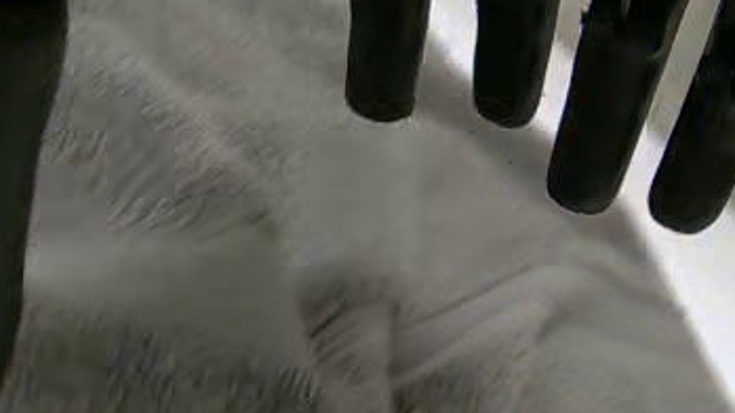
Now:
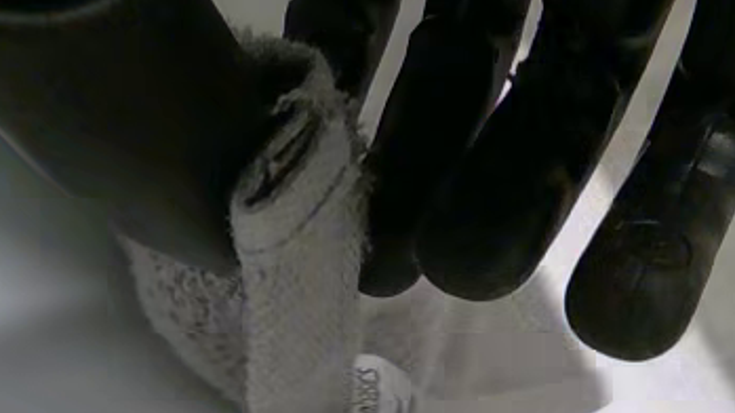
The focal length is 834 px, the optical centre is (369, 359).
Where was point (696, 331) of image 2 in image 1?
out of view
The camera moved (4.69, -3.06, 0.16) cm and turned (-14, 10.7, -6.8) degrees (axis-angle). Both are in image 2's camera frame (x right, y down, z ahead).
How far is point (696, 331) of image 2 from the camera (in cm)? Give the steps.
Match in image 1: out of view, so can't triangulate
Depth: about 61.1 cm
